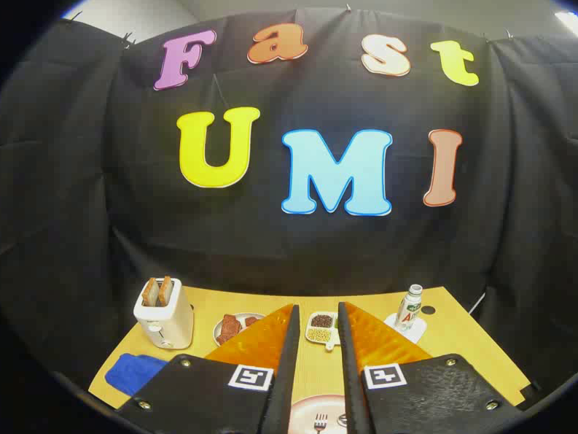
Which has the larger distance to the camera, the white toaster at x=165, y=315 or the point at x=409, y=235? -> point at x=409, y=235
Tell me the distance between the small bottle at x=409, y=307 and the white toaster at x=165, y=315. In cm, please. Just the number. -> 63.4
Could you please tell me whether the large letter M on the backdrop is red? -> No, the large letter M is light blue.
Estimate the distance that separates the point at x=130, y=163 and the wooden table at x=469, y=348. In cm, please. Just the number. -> 134.0
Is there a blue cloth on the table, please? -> Yes, there is.
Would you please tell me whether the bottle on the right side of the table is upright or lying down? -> The bottle is standing upright.
